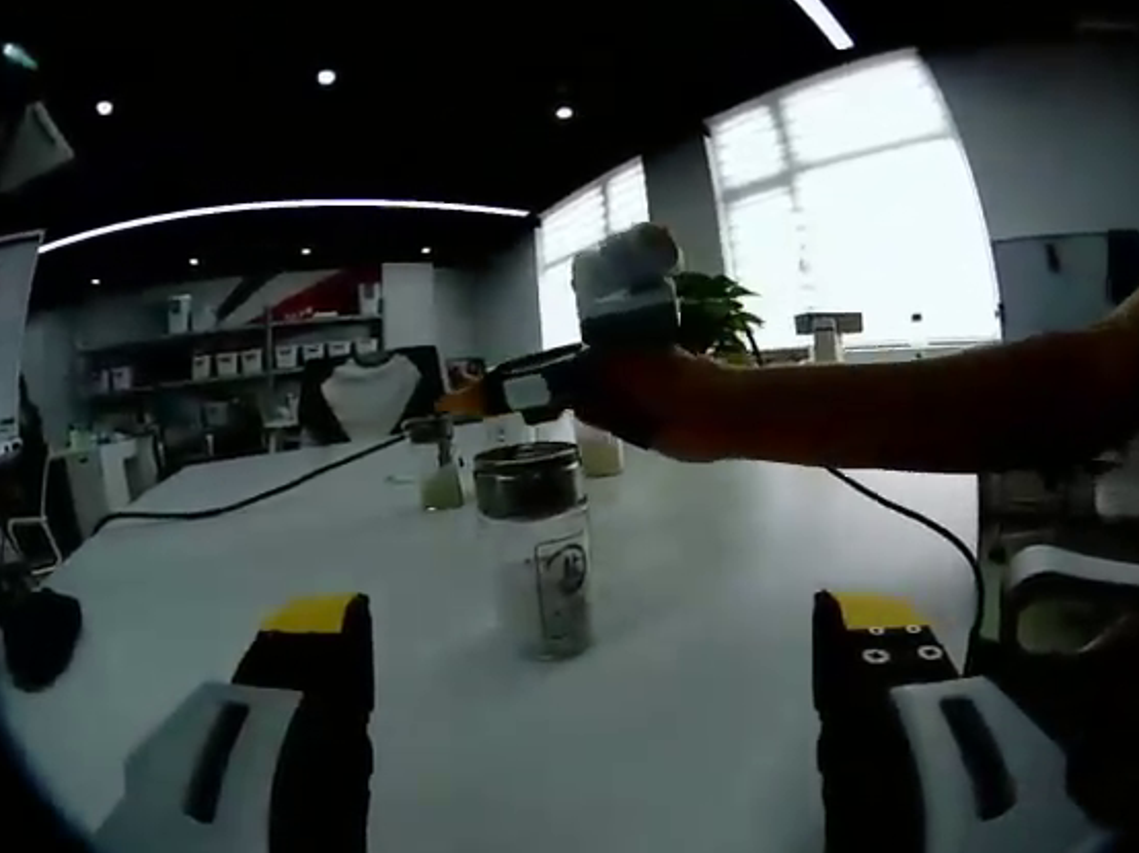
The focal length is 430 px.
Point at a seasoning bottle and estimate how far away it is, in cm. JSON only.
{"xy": [529, 484], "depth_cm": 15.4}
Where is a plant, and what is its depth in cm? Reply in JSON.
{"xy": [716, 327], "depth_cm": 99.0}
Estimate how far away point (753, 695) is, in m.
0.121
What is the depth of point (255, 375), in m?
3.642
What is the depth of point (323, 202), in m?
2.844
